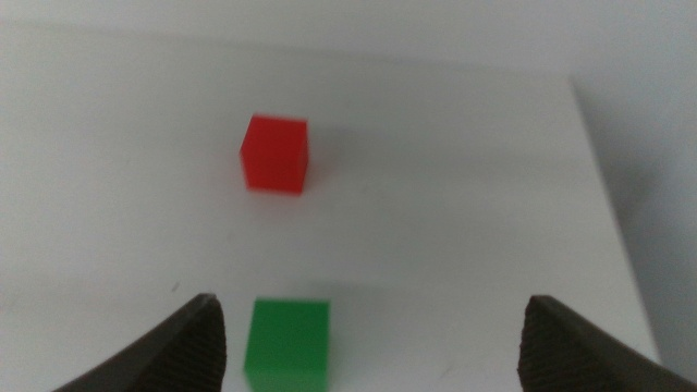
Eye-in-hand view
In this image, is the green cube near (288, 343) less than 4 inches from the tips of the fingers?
no
